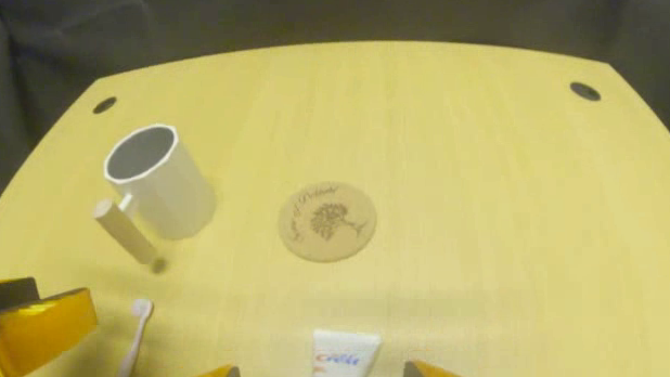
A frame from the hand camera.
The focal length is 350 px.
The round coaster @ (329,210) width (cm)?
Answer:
It's about 9.2 cm across.
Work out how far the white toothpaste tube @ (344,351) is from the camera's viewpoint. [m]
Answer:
It's about 0.218 m away.
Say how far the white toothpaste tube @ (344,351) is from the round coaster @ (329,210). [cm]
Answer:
Somewhere around 16.0 cm.
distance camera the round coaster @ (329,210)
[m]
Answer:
Roughly 0.335 m from the viewpoint.
